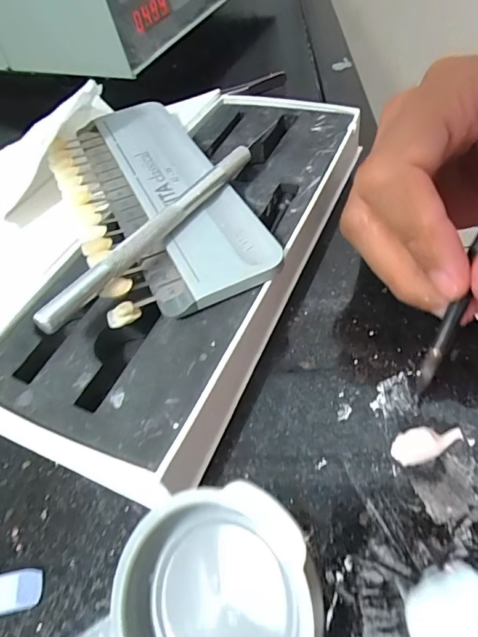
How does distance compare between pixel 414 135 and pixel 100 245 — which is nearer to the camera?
pixel 414 135

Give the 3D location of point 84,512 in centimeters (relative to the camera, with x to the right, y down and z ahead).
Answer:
(-4.9, 6.2, 13.5)

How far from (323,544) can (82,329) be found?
0.11 meters

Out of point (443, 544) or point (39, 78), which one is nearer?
point (443, 544)

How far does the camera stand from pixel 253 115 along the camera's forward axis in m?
0.24

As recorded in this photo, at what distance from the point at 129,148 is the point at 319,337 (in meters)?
0.13

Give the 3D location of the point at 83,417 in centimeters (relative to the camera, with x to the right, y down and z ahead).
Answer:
(-4.8, 3.1, 13.1)

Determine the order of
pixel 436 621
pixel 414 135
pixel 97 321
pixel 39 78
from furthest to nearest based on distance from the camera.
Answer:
pixel 39 78 → pixel 97 321 → pixel 414 135 → pixel 436 621

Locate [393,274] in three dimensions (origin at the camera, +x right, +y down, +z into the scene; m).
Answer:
(0.054, -0.015, 0.148)

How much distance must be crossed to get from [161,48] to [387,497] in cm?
37.7

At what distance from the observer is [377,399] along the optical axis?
14.8 centimetres

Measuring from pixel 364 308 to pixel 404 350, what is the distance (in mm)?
24

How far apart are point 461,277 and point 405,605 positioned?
93mm

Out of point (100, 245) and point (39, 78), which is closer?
point (100, 245)

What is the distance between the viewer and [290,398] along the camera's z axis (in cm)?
15.2

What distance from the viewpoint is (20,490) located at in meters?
0.14

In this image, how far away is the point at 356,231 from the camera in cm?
15.0

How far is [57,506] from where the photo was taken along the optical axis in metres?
0.14

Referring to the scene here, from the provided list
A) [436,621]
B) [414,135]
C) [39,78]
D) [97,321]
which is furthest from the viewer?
[39,78]

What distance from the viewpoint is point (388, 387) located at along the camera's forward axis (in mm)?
150

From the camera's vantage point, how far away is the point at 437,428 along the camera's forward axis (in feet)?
0.46

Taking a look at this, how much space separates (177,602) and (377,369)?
0.11m

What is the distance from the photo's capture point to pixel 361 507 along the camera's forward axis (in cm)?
12.7
